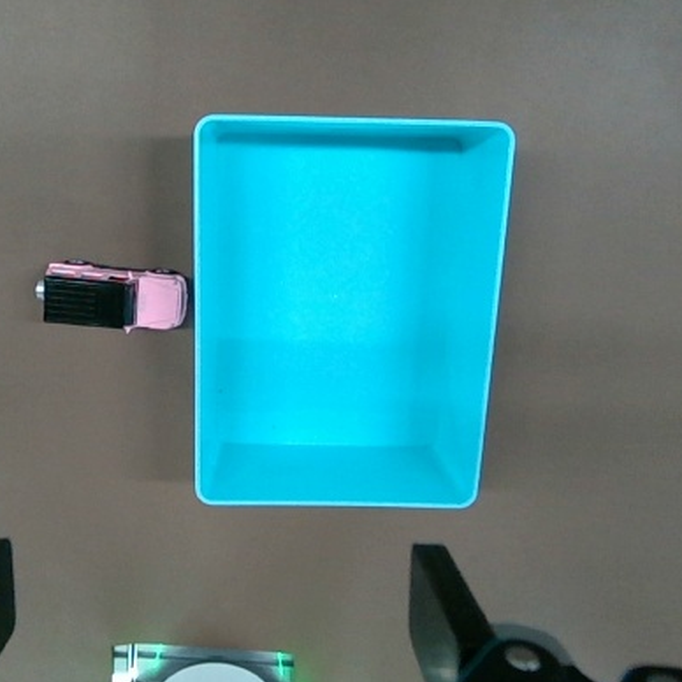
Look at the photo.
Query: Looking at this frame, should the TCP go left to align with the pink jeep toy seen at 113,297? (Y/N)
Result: Y
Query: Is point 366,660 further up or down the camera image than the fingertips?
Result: Down
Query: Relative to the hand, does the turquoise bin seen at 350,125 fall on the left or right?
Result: Right
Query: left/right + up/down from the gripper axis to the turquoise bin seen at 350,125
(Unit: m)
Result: Right 0.08 metres, then up 0.16 metres
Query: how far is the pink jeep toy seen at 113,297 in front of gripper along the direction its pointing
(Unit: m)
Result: 0.43 metres
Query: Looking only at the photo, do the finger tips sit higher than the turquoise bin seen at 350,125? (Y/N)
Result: N
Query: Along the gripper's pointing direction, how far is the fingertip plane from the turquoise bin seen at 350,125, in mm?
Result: 377 millimetres
